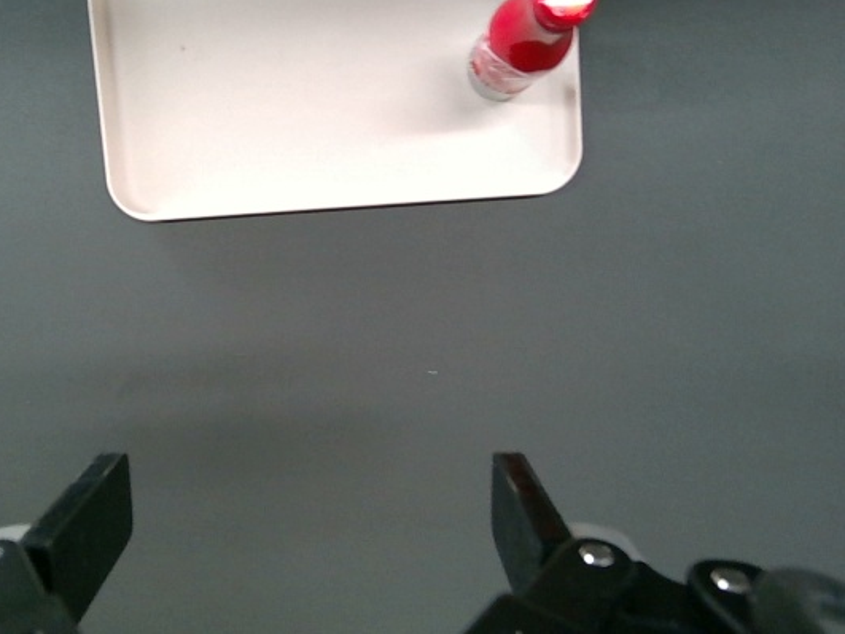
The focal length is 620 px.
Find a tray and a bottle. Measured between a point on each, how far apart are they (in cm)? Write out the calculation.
Tray: pixel (288, 16), depth ≈ 48.5 cm
Bottle: pixel (529, 37), depth ≈ 34.5 cm
Offset across the image ≈ 16.2 cm
Depth offset = 48.5 − 34.5 = 14.0 cm
Straight-line distance = √(offset across the image² + depth offset²) = √(16.2² + 14.0²) = 21.4 cm
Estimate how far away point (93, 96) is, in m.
0.501
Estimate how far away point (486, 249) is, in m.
0.500
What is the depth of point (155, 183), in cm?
50.4
